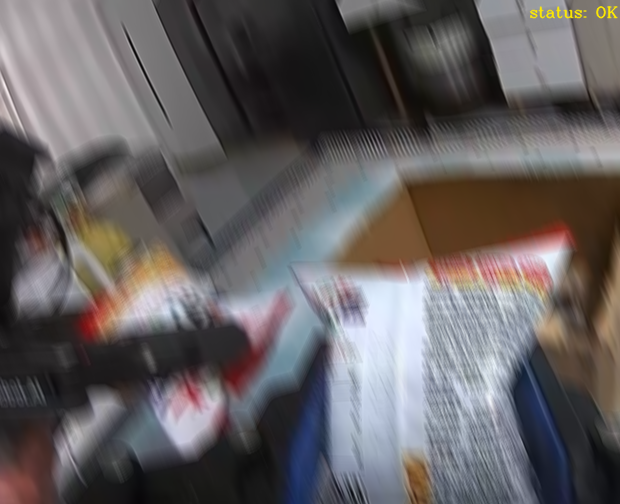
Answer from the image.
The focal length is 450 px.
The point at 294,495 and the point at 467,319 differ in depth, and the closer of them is the point at 294,495.
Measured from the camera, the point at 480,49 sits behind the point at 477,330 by 64.0 inches.
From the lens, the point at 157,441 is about 16.1 inches away.
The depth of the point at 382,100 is 84.0 inches.
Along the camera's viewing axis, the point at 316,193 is 77.8 inches out.
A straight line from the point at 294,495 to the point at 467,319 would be 2.2 inches long.
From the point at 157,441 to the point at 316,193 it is 64.6 inches.
